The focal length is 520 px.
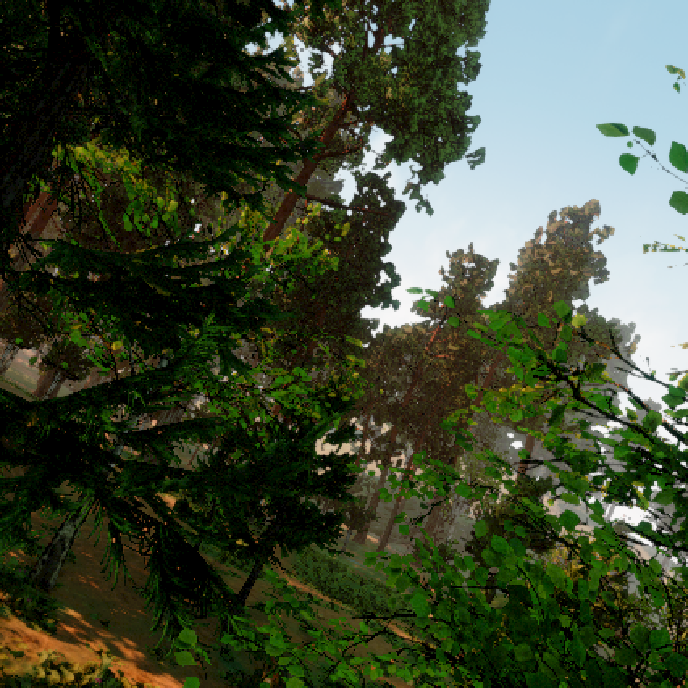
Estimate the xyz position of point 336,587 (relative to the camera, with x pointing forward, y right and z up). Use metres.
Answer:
(30.89, -0.53, -14.97)

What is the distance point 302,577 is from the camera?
95.1 feet

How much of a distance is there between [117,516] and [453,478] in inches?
120

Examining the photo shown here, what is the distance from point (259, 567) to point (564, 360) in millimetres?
12673

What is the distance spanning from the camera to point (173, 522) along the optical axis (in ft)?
15.6

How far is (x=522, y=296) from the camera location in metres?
65.2

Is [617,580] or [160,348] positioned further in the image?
[617,580]

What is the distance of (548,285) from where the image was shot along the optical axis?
6552cm

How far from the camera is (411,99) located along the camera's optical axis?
113 ft

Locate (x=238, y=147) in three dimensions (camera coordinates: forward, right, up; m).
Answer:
(6.87, -1.42, 2.56)

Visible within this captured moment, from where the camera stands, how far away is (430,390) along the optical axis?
193 feet

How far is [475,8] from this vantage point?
4515 cm

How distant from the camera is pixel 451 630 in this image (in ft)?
8.07

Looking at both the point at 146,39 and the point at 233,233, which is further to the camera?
the point at 146,39

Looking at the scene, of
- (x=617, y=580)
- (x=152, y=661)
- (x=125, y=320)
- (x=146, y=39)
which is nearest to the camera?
(x=125, y=320)

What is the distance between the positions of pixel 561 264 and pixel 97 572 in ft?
208

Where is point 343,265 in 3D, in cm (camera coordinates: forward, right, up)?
(3747, -25, 546)

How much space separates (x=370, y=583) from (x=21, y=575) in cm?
2646

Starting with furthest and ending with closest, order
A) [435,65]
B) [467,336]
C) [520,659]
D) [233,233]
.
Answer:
[467,336]
[435,65]
[233,233]
[520,659]

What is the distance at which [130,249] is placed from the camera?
40.2 m

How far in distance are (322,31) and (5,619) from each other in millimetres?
37266

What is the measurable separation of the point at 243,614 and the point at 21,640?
416 inches

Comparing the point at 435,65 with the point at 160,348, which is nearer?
the point at 160,348
